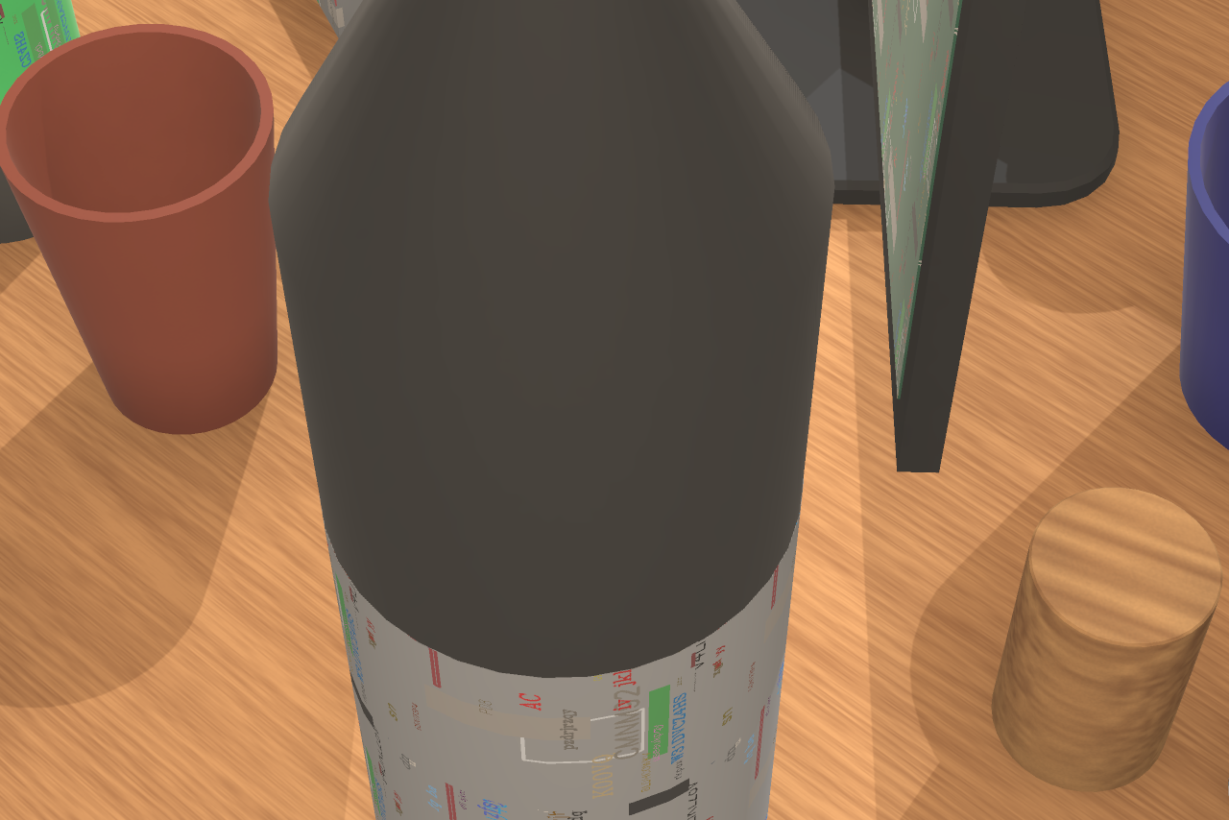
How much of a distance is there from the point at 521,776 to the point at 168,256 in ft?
0.622

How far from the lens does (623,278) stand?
327 mm

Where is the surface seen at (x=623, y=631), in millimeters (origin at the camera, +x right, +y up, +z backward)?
(2, -37, -385)

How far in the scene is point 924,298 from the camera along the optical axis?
1.312 ft

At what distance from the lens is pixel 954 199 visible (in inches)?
14.92

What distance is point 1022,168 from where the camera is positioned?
2.188 feet

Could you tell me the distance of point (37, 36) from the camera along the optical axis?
61.8cm

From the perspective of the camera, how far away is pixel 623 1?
0.312m

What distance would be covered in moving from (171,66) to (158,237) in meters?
0.061

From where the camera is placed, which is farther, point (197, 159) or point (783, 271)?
point (197, 159)

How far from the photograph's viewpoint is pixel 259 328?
1.978ft

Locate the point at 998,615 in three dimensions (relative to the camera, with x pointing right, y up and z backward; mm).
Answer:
(97, -52, -585)

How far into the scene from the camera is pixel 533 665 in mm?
391

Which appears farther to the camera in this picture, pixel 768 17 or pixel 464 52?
pixel 768 17

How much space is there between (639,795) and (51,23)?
0.990 ft

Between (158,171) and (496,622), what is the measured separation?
0.268m

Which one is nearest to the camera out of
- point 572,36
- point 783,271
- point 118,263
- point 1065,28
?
point 572,36
